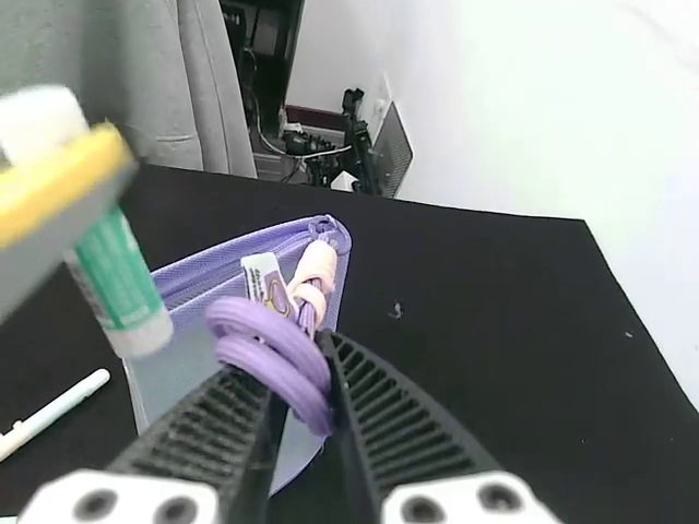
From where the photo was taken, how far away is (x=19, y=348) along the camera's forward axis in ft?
1.255

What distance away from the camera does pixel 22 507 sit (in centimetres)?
31.3

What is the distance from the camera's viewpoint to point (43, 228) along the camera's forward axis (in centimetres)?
9.9

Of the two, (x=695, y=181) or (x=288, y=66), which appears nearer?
(x=695, y=181)

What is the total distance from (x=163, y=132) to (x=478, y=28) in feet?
2.142

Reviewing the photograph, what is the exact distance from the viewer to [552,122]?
76.3cm

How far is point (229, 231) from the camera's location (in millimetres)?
507

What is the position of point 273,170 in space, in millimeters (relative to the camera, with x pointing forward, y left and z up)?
(1681, 238, 294)

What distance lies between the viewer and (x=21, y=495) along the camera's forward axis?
0.317 metres

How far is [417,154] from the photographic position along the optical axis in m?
1.254

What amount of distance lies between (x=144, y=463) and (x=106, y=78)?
69.2 cm

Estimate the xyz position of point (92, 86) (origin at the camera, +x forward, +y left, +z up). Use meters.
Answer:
(0.653, 0.331, 0.225)

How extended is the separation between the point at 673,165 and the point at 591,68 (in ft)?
0.666

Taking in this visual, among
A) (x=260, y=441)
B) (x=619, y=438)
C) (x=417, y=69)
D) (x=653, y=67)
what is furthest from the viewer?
(x=417, y=69)

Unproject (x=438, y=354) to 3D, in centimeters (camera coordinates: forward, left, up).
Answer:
(46.3, -8.9, -9.1)

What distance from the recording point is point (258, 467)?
0.097 metres

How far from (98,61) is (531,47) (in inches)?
25.86

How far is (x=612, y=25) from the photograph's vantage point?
64.7 centimetres

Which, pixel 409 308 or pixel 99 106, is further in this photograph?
pixel 99 106

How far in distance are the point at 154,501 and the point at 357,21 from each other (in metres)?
1.696

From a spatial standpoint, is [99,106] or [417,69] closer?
[99,106]

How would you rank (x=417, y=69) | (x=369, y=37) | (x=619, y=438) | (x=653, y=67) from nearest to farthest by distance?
1. (x=619, y=438)
2. (x=653, y=67)
3. (x=417, y=69)
4. (x=369, y=37)

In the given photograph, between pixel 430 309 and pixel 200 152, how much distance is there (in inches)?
17.34
